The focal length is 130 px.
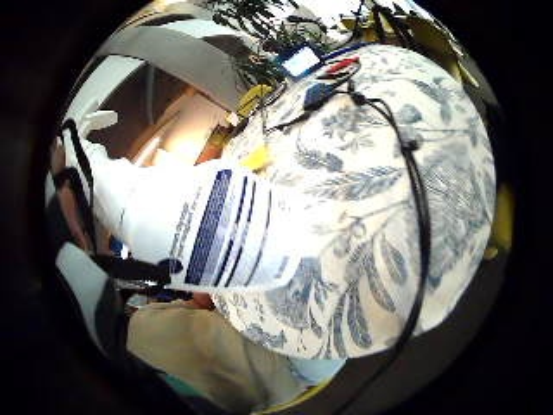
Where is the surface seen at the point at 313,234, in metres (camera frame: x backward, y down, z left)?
(-0.130, 0.036, -0.034)

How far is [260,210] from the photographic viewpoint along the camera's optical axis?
9.9 centimetres

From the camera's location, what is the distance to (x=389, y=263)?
7.1 cm

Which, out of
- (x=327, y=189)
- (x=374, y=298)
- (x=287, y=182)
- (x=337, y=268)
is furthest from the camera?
(x=287, y=182)

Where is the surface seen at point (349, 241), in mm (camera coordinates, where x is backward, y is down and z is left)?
(-102, 36, -60)

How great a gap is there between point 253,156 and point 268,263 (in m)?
0.25

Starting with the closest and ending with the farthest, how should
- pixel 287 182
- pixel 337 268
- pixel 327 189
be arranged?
1. pixel 337 268
2. pixel 327 189
3. pixel 287 182

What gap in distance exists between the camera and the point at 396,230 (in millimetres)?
76

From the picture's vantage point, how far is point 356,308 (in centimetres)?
7.3

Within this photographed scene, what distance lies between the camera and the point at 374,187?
0.332 ft

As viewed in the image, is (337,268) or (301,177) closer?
(337,268)

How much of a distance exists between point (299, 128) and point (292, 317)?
0.912 ft

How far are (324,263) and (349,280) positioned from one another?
2.9 centimetres

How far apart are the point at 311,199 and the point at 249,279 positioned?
104 mm

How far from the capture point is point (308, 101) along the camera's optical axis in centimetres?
21.2

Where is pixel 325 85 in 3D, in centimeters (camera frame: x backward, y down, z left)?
(-19.3, -22.5, -8.8)

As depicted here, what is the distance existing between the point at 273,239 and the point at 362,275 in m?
0.08

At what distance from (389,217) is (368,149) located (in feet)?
0.24

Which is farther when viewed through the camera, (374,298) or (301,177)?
(301,177)

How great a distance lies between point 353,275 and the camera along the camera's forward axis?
88 mm

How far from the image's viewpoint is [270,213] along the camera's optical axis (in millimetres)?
106

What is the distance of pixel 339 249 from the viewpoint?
0.346 ft

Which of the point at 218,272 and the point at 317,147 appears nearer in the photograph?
the point at 218,272
